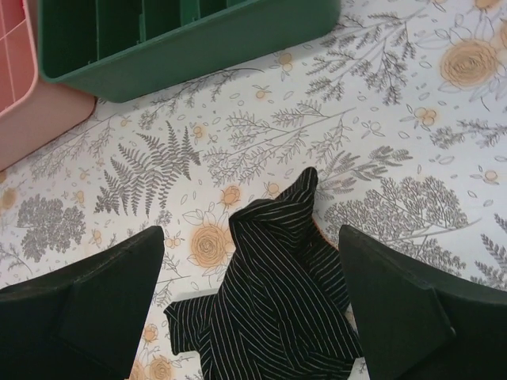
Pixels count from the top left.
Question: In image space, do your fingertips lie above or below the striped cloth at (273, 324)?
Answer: above

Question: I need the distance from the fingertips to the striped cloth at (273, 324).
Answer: approx 117 mm

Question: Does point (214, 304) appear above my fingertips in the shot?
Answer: no

